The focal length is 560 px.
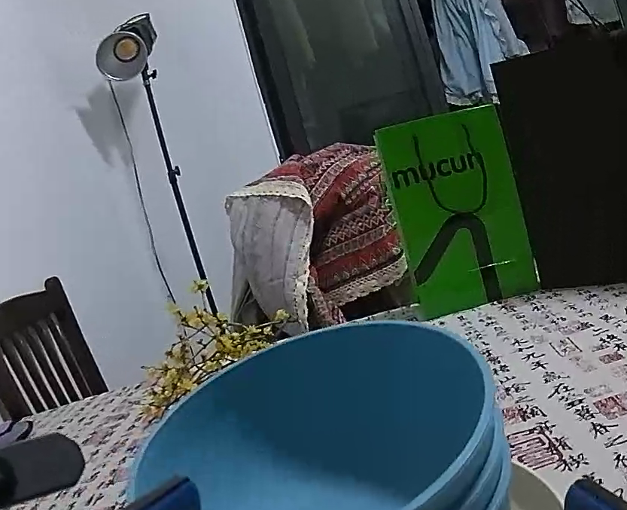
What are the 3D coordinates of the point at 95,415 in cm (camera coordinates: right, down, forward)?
(-35.2, 23.9, 81.7)

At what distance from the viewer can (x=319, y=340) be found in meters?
0.287

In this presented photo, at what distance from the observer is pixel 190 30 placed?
2.136 metres

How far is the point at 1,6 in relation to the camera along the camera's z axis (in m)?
1.497

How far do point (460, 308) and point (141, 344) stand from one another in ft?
4.677

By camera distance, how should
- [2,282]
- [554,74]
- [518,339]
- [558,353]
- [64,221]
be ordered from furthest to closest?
[64,221] → [2,282] → [554,74] → [518,339] → [558,353]

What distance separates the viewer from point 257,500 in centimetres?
26.2

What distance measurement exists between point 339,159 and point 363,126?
0.931m

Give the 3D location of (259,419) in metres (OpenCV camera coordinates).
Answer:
(-0.029, 0.085, 0.283)

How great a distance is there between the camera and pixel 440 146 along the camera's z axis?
75.9cm

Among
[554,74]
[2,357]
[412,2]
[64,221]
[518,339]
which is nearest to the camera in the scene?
[518,339]

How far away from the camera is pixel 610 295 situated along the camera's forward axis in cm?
64.4

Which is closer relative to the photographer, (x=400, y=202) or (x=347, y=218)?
(x=400, y=202)

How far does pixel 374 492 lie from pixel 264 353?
9.1 centimetres

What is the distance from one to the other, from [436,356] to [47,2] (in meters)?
2.149

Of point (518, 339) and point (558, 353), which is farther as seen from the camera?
point (518, 339)

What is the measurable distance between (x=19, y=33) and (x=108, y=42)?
338mm

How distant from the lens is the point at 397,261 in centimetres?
137.2

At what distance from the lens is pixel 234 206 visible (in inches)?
59.18

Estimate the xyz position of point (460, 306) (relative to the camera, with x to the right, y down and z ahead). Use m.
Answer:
(0.210, 0.071, 0.784)

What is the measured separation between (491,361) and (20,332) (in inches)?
44.03

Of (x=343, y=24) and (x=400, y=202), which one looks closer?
(x=400, y=202)

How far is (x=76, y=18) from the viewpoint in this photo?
6.606ft
